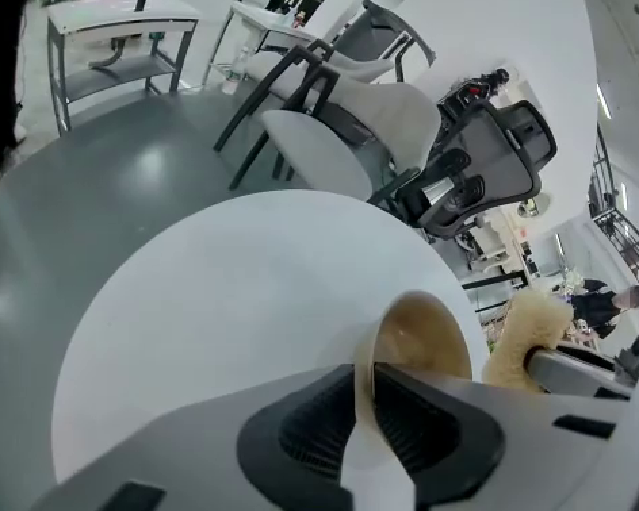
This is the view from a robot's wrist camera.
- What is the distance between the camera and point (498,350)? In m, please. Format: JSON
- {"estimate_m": 0.112}
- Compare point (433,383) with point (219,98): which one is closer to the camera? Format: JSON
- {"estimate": "point (433,383)"}
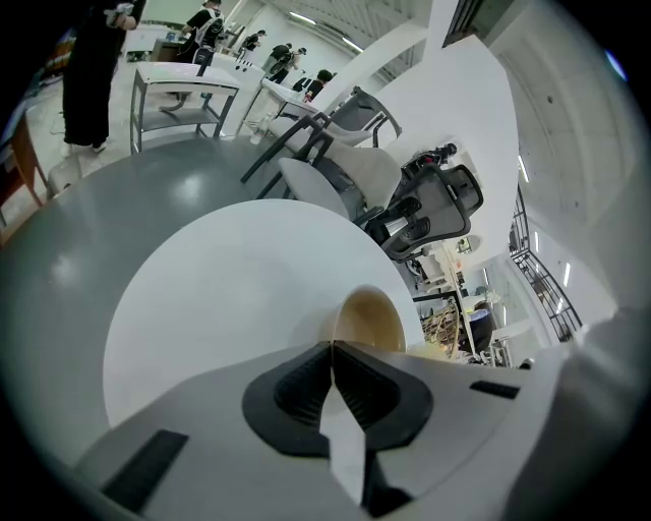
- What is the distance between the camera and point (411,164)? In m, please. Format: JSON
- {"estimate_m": 1.667}
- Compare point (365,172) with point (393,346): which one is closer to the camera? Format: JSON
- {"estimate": "point (393,346)"}
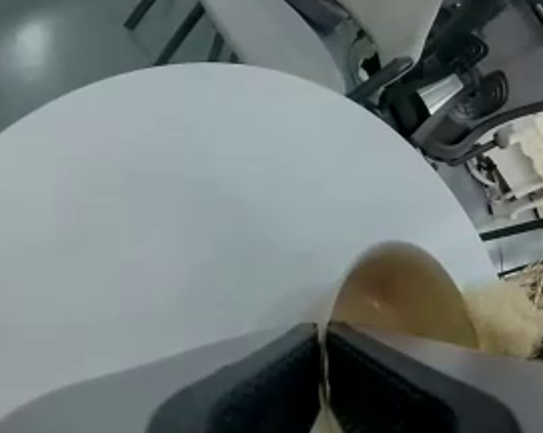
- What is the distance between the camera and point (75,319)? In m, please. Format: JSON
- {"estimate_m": 0.108}
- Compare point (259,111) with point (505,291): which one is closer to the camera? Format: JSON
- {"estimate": "point (505,291)"}
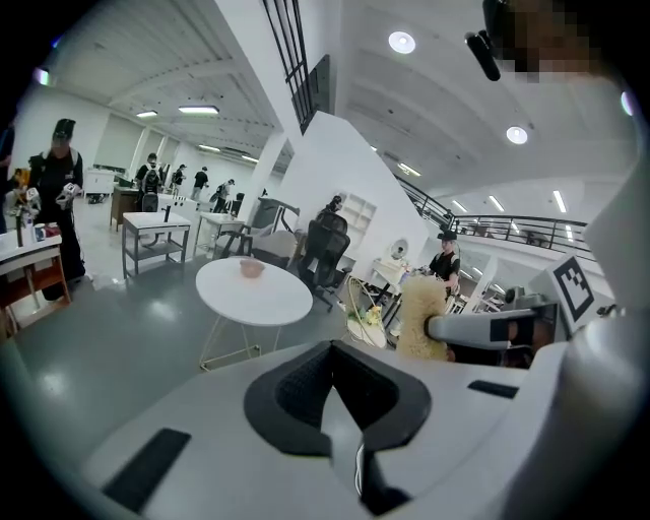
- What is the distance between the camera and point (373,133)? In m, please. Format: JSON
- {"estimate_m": 4.714}
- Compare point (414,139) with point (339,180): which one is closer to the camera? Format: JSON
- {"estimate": "point (339,180)"}
